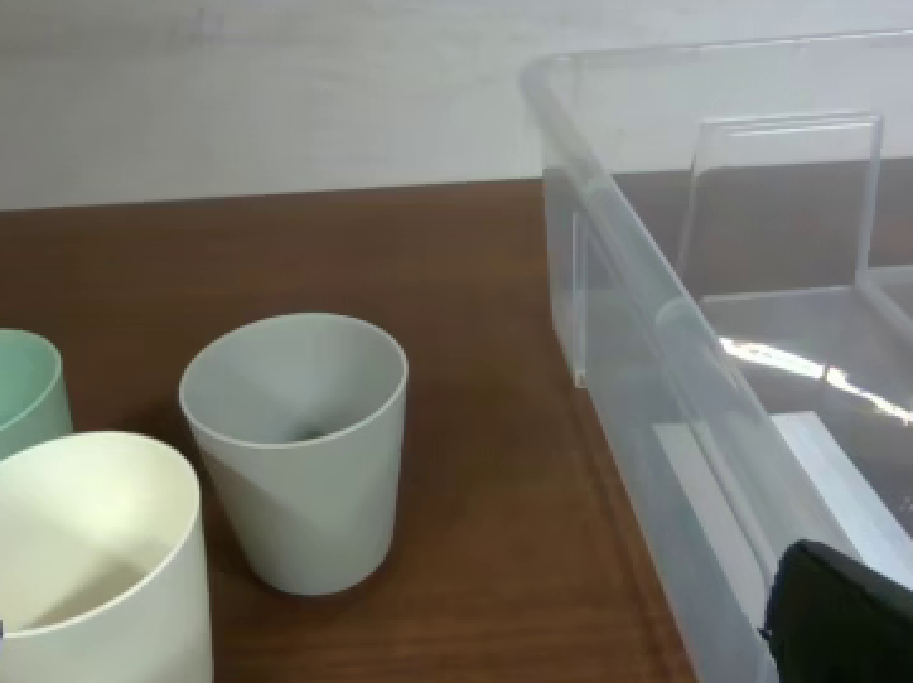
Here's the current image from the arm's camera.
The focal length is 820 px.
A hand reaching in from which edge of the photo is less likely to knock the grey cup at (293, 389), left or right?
Right.
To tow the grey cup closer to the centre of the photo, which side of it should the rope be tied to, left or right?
Right.
